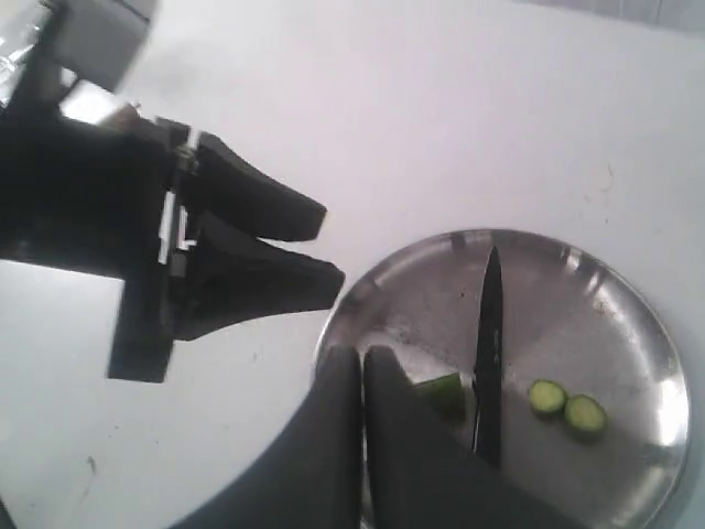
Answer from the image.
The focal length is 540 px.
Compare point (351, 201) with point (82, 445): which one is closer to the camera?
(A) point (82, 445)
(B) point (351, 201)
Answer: (A) point (82, 445)
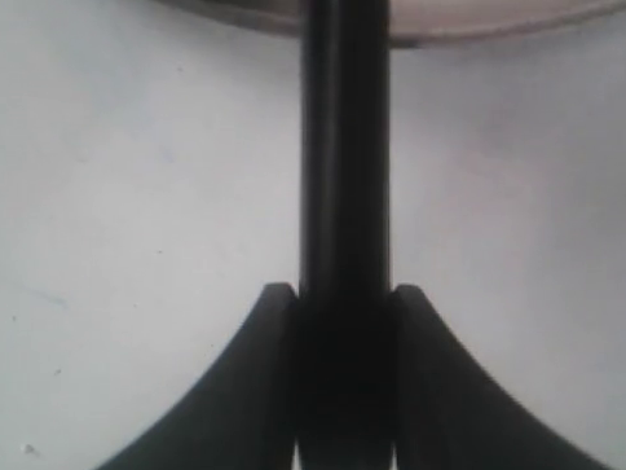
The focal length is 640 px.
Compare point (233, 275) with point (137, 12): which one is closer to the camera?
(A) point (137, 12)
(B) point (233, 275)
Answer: (A) point (137, 12)
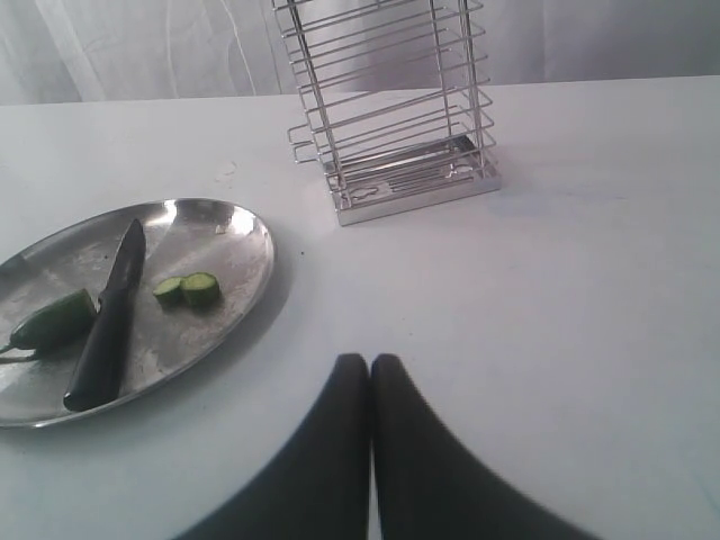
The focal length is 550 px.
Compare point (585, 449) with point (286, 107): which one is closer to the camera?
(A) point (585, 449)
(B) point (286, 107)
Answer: (A) point (585, 449)
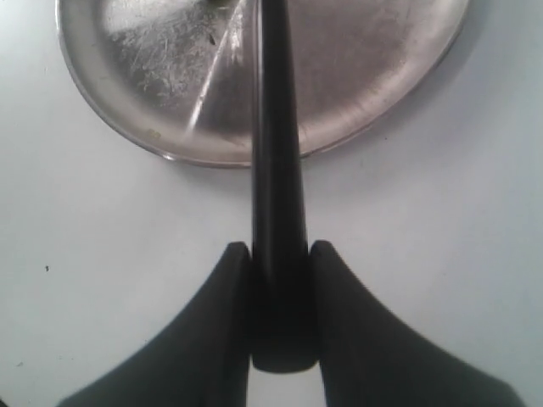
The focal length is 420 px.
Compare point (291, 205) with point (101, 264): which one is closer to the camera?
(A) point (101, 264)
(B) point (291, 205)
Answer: (B) point (291, 205)
